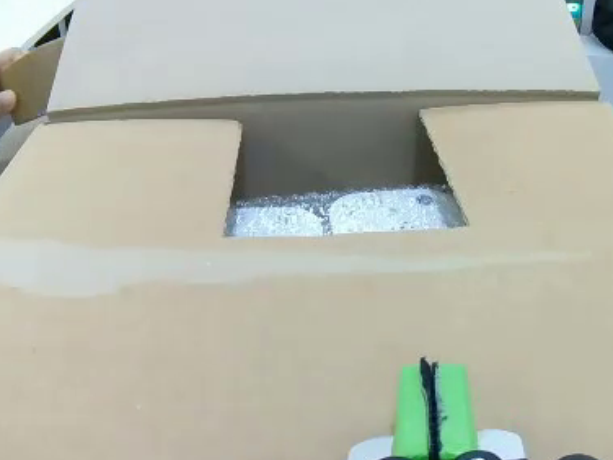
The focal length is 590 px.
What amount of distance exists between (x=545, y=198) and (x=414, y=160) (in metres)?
0.12

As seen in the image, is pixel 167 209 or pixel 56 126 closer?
pixel 167 209

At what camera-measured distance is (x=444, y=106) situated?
0.33m

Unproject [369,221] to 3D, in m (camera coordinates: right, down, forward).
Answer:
(0.031, -0.004, 0.294)

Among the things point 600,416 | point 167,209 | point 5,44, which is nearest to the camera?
point 600,416

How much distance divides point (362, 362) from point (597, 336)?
8.0 cm

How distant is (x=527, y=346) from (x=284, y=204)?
0.551ft

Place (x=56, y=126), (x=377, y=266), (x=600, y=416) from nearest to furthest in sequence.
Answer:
1. (x=600, y=416)
2. (x=377, y=266)
3. (x=56, y=126)

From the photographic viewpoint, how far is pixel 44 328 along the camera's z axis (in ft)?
0.63

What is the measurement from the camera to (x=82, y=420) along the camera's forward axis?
0.16 meters

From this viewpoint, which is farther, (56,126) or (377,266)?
(56,126)

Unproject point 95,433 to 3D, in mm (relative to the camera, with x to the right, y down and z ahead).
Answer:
(-63, 58, 158)

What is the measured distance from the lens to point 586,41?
1.95 m

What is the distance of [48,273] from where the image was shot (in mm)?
215

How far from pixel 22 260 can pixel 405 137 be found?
22.4 centimetres

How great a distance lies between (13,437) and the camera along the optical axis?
0.16m

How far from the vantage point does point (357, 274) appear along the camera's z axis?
21.0cm

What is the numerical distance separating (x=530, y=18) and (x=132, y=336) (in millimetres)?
318

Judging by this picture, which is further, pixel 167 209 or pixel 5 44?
pixel 5 44

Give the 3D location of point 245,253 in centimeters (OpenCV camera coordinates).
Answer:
(-2.3, 0.9, 22.1)

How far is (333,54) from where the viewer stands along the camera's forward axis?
1.117 feet

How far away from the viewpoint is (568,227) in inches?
8.97

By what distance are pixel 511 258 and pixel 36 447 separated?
17.6 centimetres
